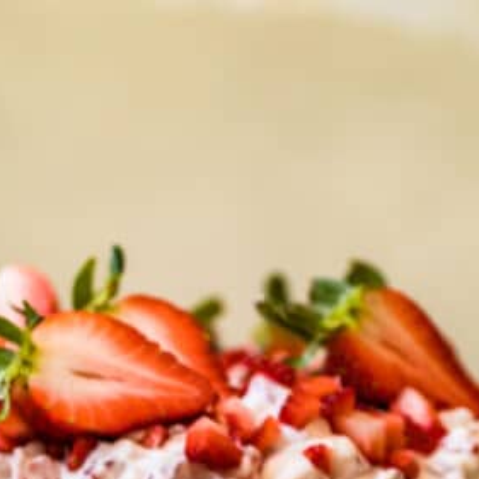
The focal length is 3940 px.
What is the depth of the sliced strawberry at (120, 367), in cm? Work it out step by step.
Edges: (26, 377), (220, 393)
Actual size ≈ 4.7 cm
Size in the image = sqrt((220 - 26)^2 + (393 - 377)^2) = 195 px
Depth = focal length * actual size / size in the image = 3940 * 4.7 / 195 = 95.0 cm
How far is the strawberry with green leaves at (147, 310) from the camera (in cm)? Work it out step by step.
Edges: (73, 280), (219, 356)
Actual size ≈ 4.1 cm
Size in the image = sqrt((219 - 73)^2 + (356 - 280)^2) = 165 px
Depth = focal length * actual size / size in the image = 3940 * 4.1 / 165 = 97.9 cm
